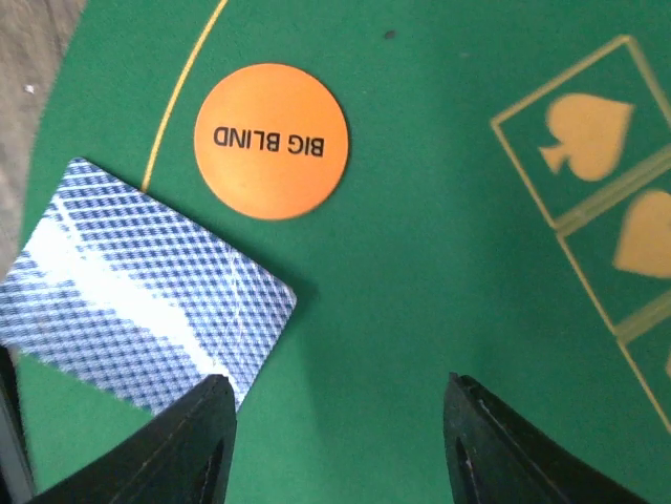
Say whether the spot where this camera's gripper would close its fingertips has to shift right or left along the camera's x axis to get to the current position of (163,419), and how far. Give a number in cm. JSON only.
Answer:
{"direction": "left", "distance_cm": 3.1}

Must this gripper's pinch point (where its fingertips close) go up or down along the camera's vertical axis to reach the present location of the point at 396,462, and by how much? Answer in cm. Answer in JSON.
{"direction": "down", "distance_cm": 4.0}

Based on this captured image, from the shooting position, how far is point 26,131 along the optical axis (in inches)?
5.12

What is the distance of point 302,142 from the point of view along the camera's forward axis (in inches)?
5.12

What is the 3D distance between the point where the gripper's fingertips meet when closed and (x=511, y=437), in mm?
41

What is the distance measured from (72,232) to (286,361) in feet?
0.264

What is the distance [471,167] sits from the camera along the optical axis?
13.8 centimetres

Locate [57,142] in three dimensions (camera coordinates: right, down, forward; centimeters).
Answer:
(-8.8, -3.5, 12.9)

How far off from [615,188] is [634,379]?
7.0cm

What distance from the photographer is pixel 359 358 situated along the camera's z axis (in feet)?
0.462

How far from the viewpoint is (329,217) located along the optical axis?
0.136m

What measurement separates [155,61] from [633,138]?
0.163 metres

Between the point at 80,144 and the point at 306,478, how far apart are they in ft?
0.443

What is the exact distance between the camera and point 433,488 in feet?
0.480

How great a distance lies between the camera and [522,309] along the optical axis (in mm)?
143

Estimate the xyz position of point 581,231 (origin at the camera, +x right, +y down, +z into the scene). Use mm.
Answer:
(87, -7, 142)

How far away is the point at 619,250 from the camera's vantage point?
5.65 inches

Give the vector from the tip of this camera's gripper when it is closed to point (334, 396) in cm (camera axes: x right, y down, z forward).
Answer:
(-0.1, 1.5, 4.6)

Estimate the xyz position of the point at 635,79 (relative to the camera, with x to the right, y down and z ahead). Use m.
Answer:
(0.104, -0.059, 0.139)

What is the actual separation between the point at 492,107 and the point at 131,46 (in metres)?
0.119

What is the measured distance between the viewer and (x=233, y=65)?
130 millimetres

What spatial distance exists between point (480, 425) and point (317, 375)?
0.074 metres
